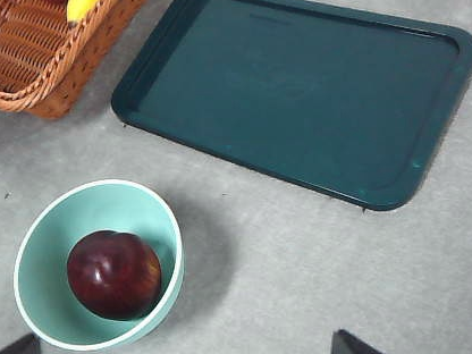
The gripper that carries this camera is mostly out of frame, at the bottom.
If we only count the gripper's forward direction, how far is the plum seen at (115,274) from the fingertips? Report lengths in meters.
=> Approximately 0.188 m.
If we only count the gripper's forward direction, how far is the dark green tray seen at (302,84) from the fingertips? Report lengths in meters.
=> Approximately 0.323 m.
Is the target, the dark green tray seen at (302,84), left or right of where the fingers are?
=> My answer: right.
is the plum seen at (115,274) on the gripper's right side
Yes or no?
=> No
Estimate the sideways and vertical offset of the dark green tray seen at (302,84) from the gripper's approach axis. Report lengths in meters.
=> Move the gripper 0.094 m right and 0.029 m up.
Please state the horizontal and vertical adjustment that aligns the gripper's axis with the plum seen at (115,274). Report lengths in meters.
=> The alignment correction needed for the plum seen at (115,274) in the gripper frame is 0.046 m left and 0.075 m down.
